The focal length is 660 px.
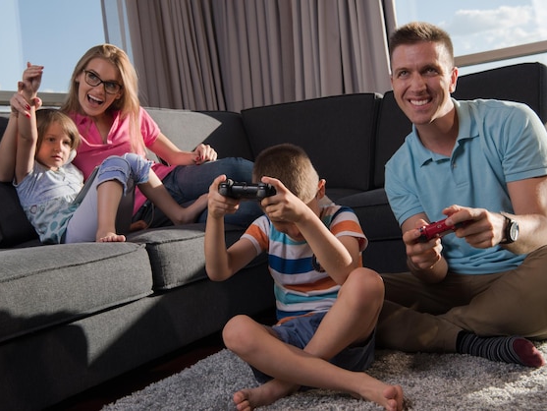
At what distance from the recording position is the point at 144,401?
4.71 ft

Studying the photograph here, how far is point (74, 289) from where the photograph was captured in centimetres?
149

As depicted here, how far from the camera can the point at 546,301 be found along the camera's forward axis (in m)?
1.43

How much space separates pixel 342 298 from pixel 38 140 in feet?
4.03

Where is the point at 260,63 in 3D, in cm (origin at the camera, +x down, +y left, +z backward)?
(-88, 8, -411)

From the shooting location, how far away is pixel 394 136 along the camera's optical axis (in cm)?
269

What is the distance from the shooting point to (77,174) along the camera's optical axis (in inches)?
86.1

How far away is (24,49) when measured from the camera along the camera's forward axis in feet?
11.4

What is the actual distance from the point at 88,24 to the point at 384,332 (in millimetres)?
2898

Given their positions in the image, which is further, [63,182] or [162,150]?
[162,150]

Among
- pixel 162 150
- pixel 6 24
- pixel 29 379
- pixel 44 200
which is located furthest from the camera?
pixel 6 24

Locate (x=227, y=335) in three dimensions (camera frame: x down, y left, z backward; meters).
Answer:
(0.26, 0.09, -1.34)

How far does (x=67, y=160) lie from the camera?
215cm

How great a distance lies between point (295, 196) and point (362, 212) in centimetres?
96

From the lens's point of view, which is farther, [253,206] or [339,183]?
[339,183]

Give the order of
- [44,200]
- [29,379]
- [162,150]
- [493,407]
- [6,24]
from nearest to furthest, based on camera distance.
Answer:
[493,407], [29,379], [44,200], [162,150], [6,24]

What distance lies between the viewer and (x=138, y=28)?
385 cm

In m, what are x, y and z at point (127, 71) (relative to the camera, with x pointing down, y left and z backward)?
(-0.47, 0.51, -2.32)

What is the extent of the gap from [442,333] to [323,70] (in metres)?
2.47

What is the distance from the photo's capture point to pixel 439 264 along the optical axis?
5.08 feet

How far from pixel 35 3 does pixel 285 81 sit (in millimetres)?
1465

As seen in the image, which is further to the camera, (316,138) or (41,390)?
(316,138)

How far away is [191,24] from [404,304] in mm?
2893
